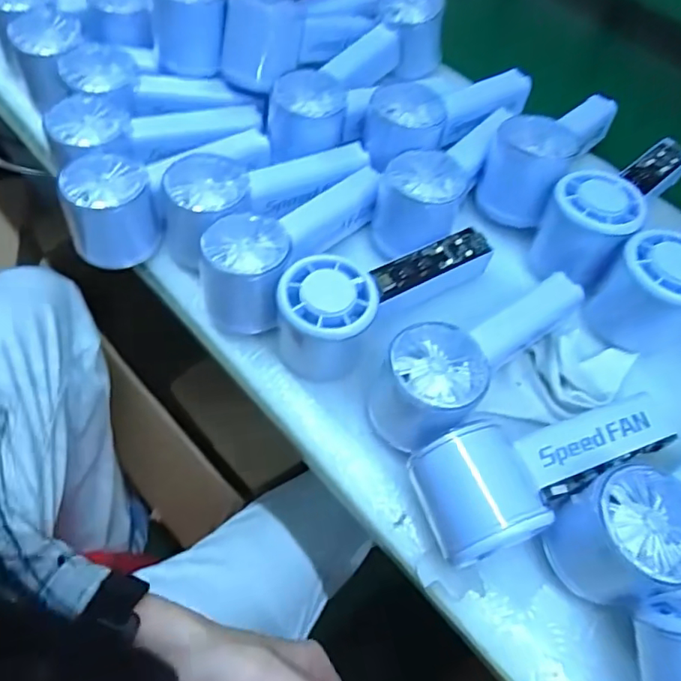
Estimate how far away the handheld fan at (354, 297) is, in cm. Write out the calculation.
Edge pixels: (288, 368), (473, 228)
Real size: about 14.8 cm
Size in the image = sqrt((473 - 288)^2 + (368 - 228)^2) = 232 px
Focal length: about 550 px
Depth = focal length * real size / size in the image = 550 * 14.8 / 232 = 35.1 cm
